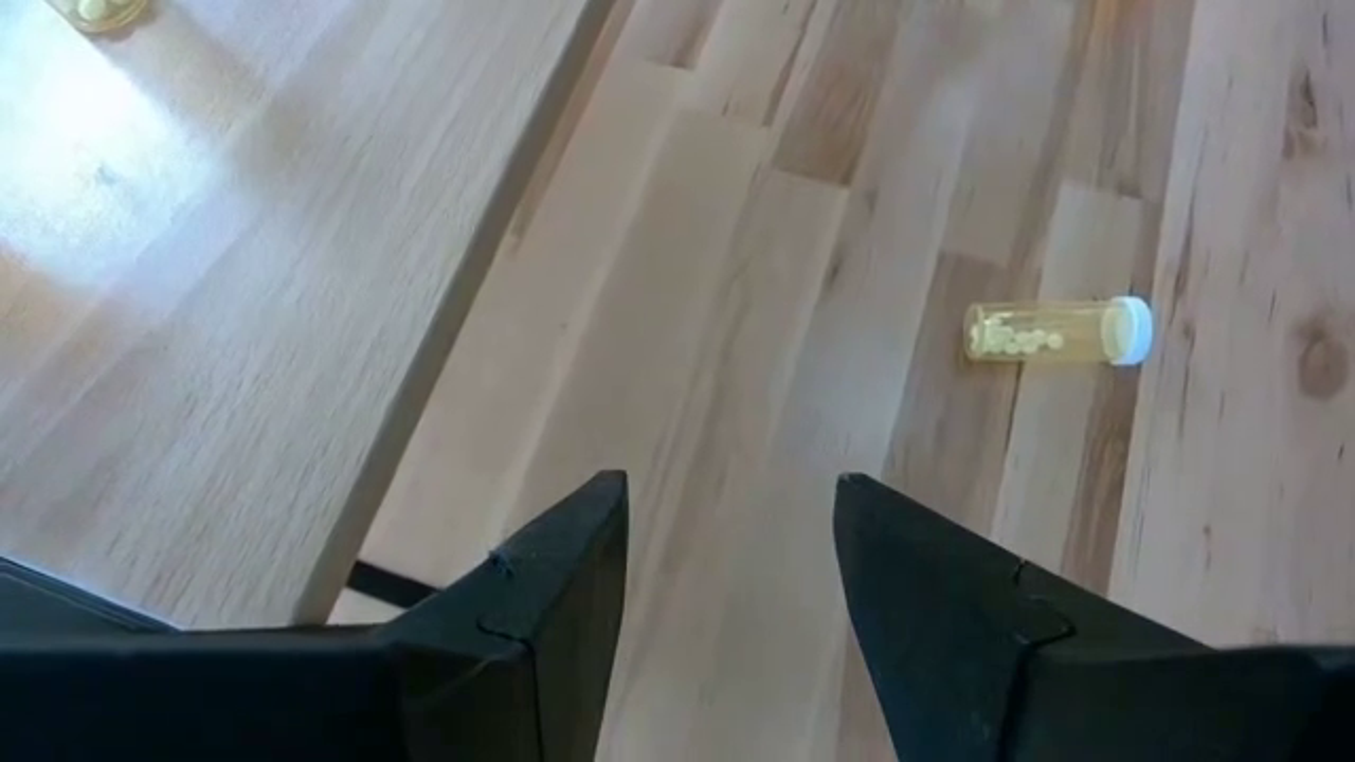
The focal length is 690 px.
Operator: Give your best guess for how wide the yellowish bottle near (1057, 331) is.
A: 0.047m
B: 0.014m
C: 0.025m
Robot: C
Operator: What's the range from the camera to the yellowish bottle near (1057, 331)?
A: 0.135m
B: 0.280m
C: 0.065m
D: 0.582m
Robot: B
